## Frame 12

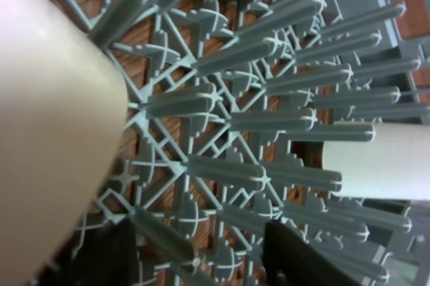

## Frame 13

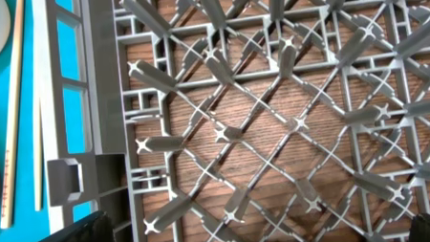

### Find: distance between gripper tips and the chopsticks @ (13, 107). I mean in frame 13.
~0.314 meters

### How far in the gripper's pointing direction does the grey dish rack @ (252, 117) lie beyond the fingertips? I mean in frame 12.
~0.120 meters

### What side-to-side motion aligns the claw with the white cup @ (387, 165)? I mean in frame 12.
Right 0.152 meters

